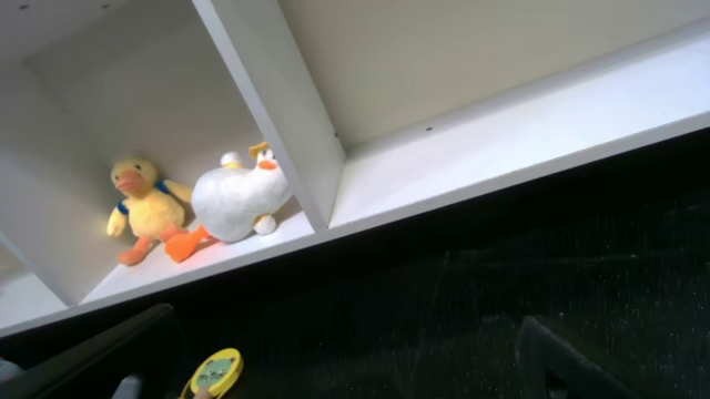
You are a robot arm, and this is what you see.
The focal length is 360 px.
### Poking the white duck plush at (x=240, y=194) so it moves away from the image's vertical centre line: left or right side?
Right

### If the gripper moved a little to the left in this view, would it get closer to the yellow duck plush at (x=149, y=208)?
Yes

